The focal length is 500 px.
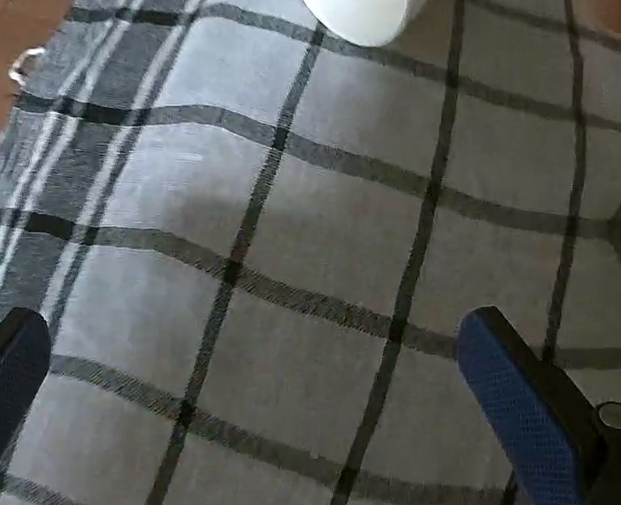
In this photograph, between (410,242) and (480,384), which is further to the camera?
(410,242)

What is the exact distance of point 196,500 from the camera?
0.510 ft

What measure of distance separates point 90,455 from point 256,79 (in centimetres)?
16.0

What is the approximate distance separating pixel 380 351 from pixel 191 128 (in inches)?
4.33

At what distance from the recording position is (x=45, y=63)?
0.655 ft

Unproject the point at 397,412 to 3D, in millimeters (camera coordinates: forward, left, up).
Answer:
(165, -30, -55)

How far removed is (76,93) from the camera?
0.193m

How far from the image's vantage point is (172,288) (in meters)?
0.173

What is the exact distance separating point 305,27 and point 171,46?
60 millimetres

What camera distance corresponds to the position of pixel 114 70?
0.196 m

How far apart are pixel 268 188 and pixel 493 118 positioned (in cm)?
9.8

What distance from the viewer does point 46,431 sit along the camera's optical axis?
6.26 inches

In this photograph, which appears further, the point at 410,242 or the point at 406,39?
the point at 406,39

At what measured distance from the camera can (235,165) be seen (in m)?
0.184

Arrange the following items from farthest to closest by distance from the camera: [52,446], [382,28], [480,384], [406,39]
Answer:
1. [406,39]
2. [382,28]
3. [52,446]
4. [480,384]

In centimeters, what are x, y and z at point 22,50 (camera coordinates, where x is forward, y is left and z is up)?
(20.5, 14.5, 9.8)

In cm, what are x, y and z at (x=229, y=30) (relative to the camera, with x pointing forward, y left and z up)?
(19.8, 3.4, 9.5)

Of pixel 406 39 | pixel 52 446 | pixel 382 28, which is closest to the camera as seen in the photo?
pixel 52 446

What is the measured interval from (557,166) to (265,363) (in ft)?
0.454

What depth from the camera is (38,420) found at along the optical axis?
160mm

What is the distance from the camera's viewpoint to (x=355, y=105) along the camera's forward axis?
0.626ft

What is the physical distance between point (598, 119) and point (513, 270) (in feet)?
0.281
